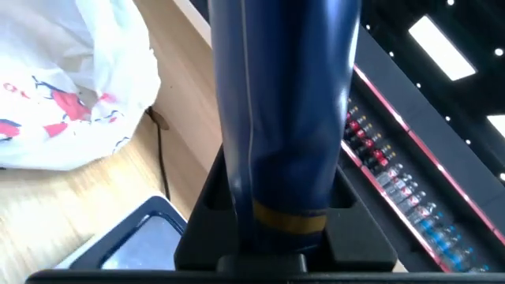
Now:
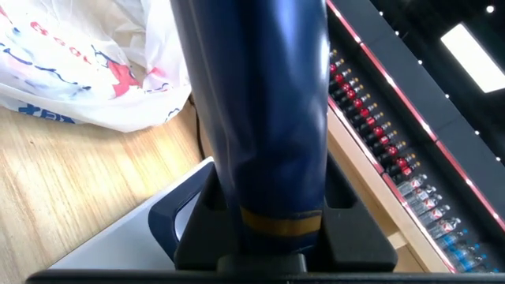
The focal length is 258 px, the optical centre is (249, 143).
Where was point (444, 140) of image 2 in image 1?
[416, 129]
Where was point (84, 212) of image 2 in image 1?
[15, 264]
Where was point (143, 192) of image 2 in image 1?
[89, 228]
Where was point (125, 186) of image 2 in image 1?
[67, 226]
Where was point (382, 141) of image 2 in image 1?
[358, 135]
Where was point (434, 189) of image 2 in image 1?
[410, 177]
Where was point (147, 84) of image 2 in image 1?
[96, 112]
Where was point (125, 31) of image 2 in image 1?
[75, 55]
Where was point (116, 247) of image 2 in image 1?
out of view
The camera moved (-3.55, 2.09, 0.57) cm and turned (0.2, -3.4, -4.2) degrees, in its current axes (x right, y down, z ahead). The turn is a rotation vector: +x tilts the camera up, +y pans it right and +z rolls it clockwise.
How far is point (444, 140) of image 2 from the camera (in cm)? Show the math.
Same point in image 1: (416, 129)
Lens distortion: small
Corrected for the turn = (416, 129) rotated by (-0.2, 3.4, 4.2) degrees = (439, 143)
Parallax in x = 439 − 444 = -5 px, too small to triangulate
Depth by eye ≈ 182.2 cm
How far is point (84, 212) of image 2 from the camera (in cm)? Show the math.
Same point in image 1: (15, 264)
Lens distortion: small
Corrected for the turn = (15, 264) rotated by (-0.2, 3.4, 4.2) degrees = (34, 243)
Parallax in x = 34 − 84 = -50 px
Pixels from centre = 34 − 249 = -215 px
Depth = (focal length × move right − pixels from centre × move ahead) / parallax = (258 × (-3.55) − (-215) × 0.57) / (-50) = (-915.9 − (-122.55)) / (-50) = -793.35 / (-50) = 15.9 cm
